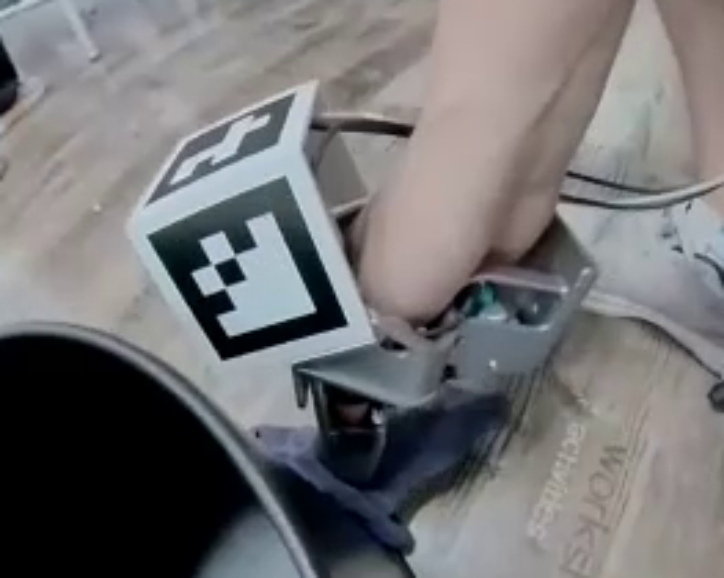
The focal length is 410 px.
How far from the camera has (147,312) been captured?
17.86 inches

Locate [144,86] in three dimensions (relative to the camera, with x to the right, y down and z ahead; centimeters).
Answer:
(-47.6, -46.2, 87.5)

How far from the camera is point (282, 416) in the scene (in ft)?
1.138

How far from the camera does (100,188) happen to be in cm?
64.4

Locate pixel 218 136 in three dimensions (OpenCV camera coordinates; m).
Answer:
(-0.051, -0.056, 0.149)

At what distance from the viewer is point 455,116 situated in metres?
0.139

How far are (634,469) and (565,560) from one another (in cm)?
9.6

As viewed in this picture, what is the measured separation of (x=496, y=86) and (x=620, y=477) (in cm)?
29.8

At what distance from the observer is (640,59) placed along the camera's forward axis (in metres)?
0.710

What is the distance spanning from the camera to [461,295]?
0.543 feet

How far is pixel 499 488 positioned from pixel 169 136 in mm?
731

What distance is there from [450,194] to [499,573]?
0.864 feet

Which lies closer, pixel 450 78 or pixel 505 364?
pixel 450 78

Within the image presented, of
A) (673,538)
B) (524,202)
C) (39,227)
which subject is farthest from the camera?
(39,227)

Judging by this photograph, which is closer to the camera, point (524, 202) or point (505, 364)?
point (524, 202)

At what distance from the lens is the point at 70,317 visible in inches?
18.79

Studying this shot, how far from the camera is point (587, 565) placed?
0.231 m

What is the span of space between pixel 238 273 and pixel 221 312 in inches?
0.67

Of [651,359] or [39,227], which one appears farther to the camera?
[39,227]

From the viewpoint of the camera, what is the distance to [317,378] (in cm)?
15.7

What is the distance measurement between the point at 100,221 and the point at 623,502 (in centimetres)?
72.7

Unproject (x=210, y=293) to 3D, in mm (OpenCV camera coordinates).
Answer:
(-50, 0, 137)

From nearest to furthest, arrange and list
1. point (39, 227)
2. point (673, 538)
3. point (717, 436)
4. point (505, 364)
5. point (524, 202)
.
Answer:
1. point (524, 202)
2. point (505, 364)
3. point (673, 538)
4. point (717, 436)
5. point (39, 227)
